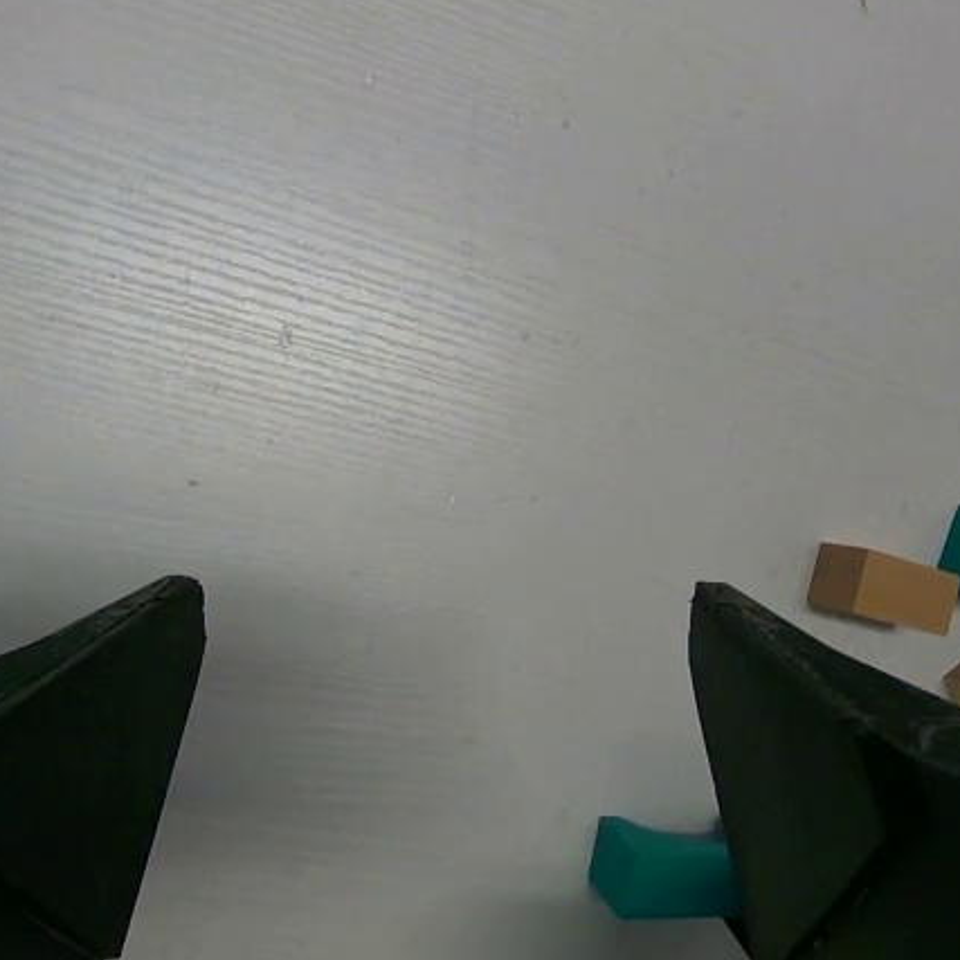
(1) Measuring the teal block at (648,873)'s sideways offset from the gripper along the camera's left-to-right axis, is it positive or negative?
Solution: positive
(2) If this photo were flipped top-to-bottom, on which side would the teal block at (648,873) appear, right or left?
Solution: right
